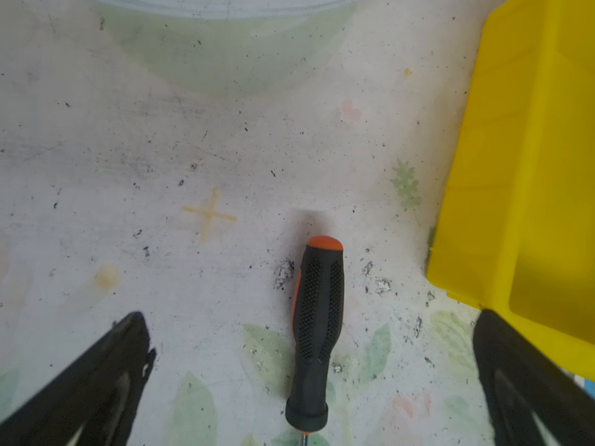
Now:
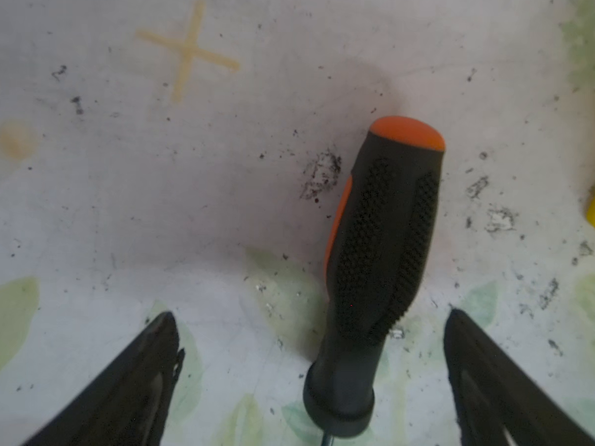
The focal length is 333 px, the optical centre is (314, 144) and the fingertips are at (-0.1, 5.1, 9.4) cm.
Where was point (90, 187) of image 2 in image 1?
[150, 299]
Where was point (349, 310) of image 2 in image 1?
[306, 344]
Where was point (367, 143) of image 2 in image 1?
[306, 251]
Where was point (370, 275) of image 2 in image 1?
[316, 321]
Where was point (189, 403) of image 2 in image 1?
out of view
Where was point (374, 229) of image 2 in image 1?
[315, 295]
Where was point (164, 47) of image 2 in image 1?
[196, 213]
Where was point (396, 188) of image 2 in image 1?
[322, 271]
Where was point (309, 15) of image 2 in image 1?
[271, 189]
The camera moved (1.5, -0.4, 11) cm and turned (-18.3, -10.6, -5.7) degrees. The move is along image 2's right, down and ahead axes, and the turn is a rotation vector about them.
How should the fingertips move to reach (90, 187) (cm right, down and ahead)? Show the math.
Match in image 1: (150, 299)
Lens distortion: small
Corrected for the turn = (150, 299) rotated by (18.3, 10.6, 5.7) degrees = (223, 165)
Parallax in x = 223 − 90 = 133 px
Pixels from centre = 223 − 314 = -91 px
Depth = (focal length × move right − pixels from centre × move ahead) / parallax = (333 × 1.5 − (-91) × 11) / 133 = (499.5 − (-1001)) / 133 = 1500.5 / 133 = 11.3 cm
Right of the camera = (x − centre x) × depth / focal length = (90 − 314) × 11.3 / 333 = -7.6 cm
Down from the camera = (y − centre y) × depth / focal length = (187 − 144) × 11.3 / 333 = 1.5 cm
From the fingertips = (right, down, depth) − fingertips = (-7.6, 1.5, 11.3) − (-0.1, 5.1, 9.4) = (-7.5, -3.6, 1.9) cm
Would closing now pinch that exact spot? no
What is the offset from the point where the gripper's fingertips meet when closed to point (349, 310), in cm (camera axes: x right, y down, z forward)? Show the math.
Match in image 1: (306, 344)
Lens distortion: small, but non-square pixels can throw off triangulation
Depth by eye ≈ 10.1 cm
Right of the camera ≈ 1.1 cm
Down from the camera ≈ 4.7 cm
From the fingertips = (right, down, depth) − fingertips = (1.1, 4.7, 10.1) − (-0.1, 5.1, 9.4) = (1.2, -0.4, 0.7) cm
Would closing now pinch that exact spot? maybe
